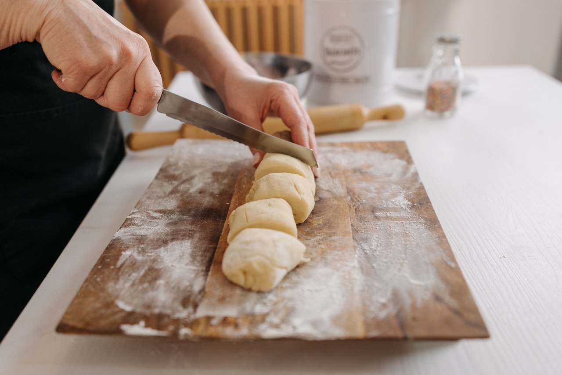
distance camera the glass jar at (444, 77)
37.2 inches
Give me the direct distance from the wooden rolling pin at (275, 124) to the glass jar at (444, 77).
11.5 inches
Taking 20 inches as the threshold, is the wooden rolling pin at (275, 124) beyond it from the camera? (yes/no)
yes
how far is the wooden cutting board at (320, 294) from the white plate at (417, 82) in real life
25.2 inches
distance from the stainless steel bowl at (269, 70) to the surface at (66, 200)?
16.4 inches
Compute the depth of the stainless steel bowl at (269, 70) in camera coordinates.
40.1 inches
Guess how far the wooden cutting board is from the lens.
22.6 inches
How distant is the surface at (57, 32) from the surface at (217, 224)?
9.9 inches
